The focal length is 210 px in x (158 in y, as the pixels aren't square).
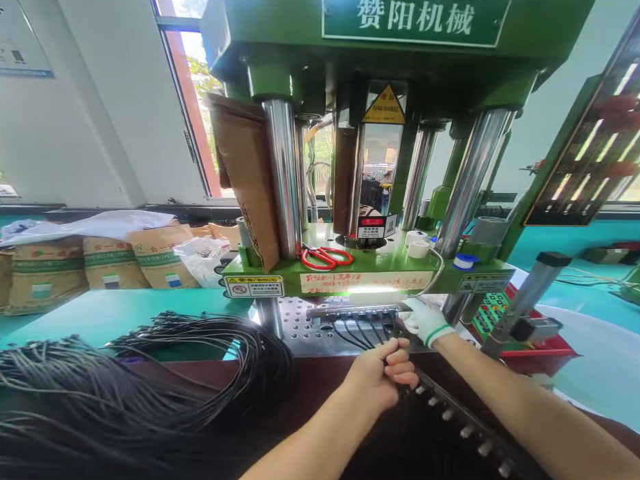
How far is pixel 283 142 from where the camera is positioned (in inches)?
10.29

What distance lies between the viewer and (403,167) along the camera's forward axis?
0.342 meters

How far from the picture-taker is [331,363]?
385 millimetres

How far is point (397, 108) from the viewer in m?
0.260

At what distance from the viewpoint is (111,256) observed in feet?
5.284

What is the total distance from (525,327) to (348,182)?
423 mm

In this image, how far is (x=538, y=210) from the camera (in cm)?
28.8

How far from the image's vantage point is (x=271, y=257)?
0.325m

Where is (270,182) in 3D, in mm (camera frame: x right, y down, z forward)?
(-65, -101, 290)

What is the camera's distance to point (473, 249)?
1.050 ft

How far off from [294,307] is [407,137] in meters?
0.529

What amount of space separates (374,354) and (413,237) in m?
0.254

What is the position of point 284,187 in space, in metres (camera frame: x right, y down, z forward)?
(-0.047, -0.093, 0.290)

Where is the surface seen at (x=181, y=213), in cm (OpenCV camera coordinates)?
(-121.6, -31.1, 198.2)

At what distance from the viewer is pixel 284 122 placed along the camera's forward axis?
250mm
